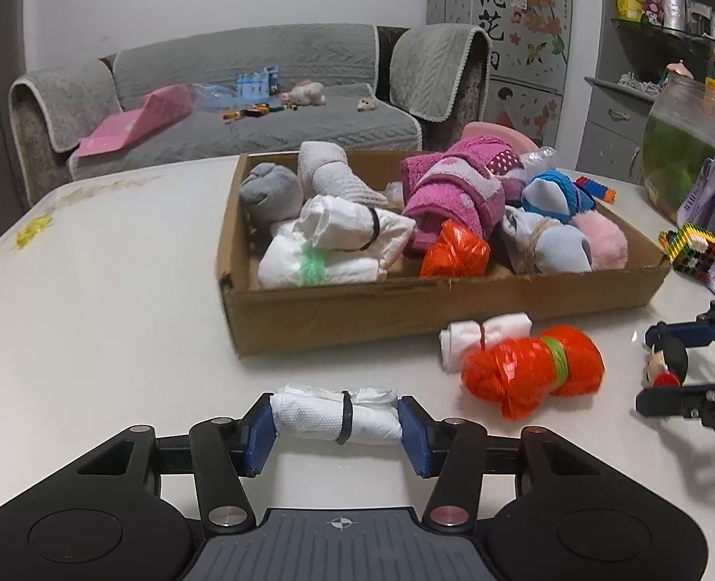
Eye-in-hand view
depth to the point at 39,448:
12.8cm
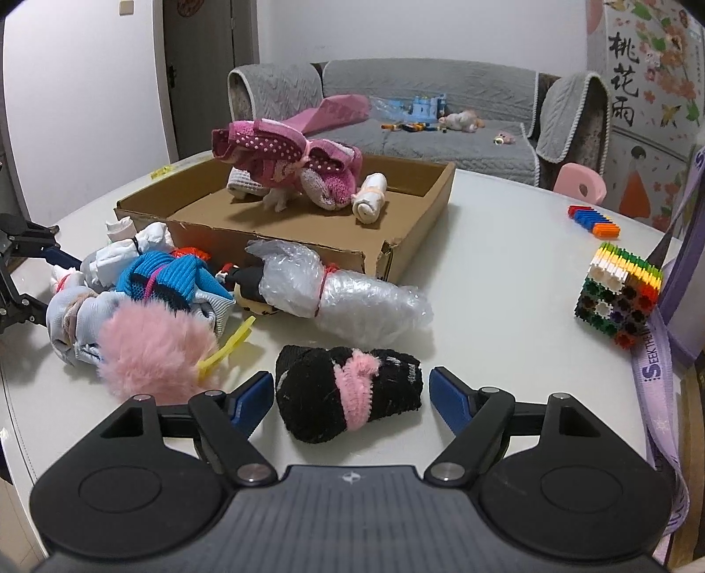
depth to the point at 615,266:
15.0cm
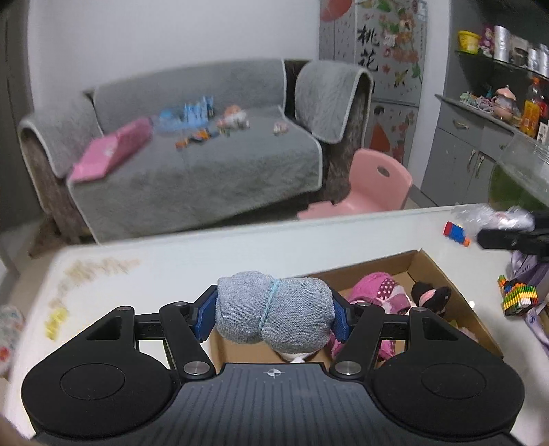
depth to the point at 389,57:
100.4cm
